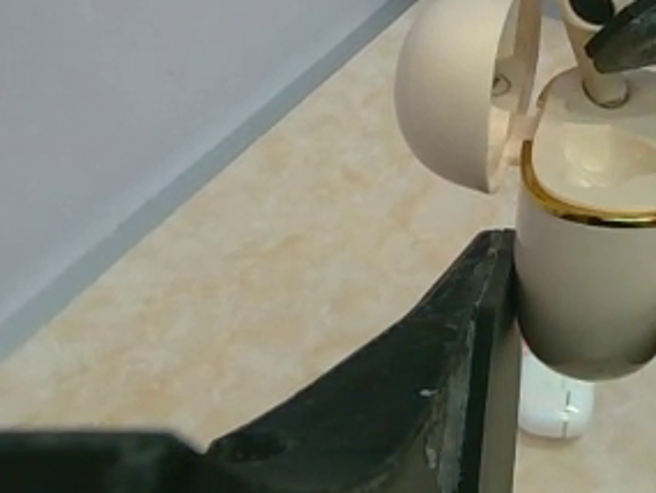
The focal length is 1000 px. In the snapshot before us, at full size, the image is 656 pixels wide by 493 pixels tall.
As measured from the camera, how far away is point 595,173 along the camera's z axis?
0.383 ft

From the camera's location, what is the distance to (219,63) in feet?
2.520

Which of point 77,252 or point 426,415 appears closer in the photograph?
point 426,415

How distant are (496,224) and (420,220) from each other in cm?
5.2

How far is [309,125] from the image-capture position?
778 millimetres

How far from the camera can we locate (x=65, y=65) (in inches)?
25.30

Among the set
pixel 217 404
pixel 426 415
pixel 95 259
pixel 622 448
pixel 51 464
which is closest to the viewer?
pixel 51 464

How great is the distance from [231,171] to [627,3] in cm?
62.7

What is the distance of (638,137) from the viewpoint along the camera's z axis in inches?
4.77

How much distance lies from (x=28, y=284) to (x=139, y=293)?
0.069 m

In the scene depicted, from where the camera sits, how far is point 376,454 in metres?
0.075

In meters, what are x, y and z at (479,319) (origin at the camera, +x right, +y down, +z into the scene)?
(0.016, 0.008, 0.107)

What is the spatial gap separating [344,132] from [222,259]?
0.494ft

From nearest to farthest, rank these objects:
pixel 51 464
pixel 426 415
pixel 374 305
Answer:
pixel 51 464, pixel 426 415, pixel 374 305

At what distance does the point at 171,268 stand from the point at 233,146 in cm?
13.7

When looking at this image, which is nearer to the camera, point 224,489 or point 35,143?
point 224,489

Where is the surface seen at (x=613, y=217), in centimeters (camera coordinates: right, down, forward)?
(3.2, -0.3, 11.1)

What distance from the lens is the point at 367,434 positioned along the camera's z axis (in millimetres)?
81

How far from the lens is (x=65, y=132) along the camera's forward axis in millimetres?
665

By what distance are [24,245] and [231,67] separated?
7.96 inches

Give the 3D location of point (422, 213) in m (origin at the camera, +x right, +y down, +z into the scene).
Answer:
(0.066, -0.023, 0.700)

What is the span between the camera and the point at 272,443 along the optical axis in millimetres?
79

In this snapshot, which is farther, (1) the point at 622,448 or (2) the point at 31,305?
(2) the point at 31,305
